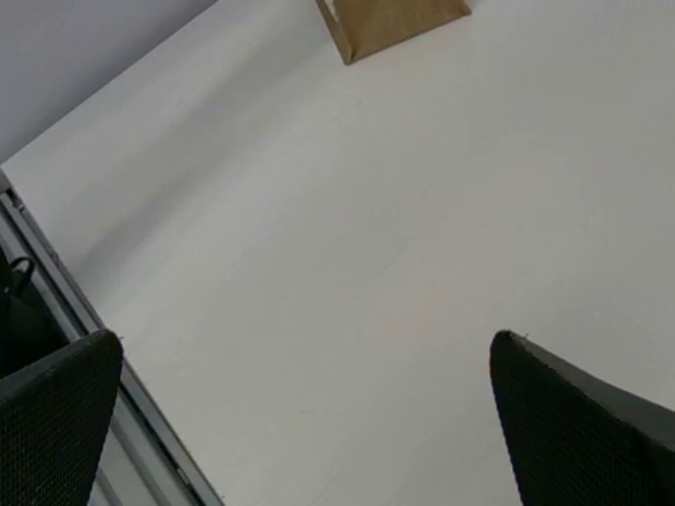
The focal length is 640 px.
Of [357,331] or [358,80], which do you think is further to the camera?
[358,80]

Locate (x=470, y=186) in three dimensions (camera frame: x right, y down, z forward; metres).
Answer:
(0.111, -0.055, 0.537)

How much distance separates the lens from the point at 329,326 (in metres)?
0.498

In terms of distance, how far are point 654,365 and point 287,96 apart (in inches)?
17.18

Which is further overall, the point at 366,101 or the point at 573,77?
the point at 366,101

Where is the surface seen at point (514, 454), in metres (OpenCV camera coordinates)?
(0.036, 0.041, 0.131)

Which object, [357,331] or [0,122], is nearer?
[357,331]

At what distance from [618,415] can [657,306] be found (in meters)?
0.384

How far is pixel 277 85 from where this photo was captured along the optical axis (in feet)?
2.262

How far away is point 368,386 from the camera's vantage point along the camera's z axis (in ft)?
1.509

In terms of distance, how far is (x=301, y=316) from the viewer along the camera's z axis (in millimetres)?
511

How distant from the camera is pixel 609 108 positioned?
1.781ft

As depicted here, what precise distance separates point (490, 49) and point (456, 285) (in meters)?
0.267

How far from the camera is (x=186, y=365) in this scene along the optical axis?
51.6 centimetres

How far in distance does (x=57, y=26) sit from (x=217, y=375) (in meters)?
0.491

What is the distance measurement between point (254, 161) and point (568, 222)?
30.1cm

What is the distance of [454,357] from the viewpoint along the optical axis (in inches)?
17.88

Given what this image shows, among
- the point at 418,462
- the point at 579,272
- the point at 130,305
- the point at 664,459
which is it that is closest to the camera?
the point at 664,459

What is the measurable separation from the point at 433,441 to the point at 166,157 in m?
0.420

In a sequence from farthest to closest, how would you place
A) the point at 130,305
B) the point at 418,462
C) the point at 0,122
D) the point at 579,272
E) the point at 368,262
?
the point at 0,122 > the point at 130,305 > the point at 368,262 > the point at 579,272 > the point at 418,462

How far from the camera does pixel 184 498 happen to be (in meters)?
0.452

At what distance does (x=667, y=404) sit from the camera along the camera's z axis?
397 mm

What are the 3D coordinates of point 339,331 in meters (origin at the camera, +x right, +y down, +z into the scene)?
(0.001, 0.060, 0.493)
